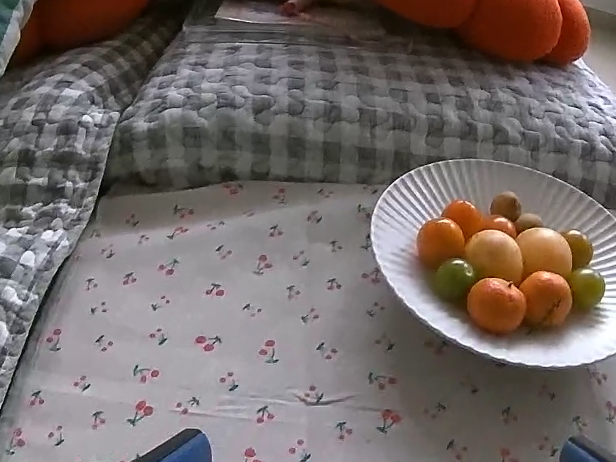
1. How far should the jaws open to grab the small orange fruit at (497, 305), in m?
0.039 m
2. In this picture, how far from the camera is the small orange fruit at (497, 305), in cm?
33.5 cm
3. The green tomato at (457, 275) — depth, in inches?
13.9 in
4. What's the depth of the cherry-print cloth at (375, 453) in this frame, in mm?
313 mm
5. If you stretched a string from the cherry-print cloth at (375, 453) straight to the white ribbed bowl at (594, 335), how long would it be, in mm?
166 mm
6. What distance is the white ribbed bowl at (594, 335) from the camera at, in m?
0.350 m
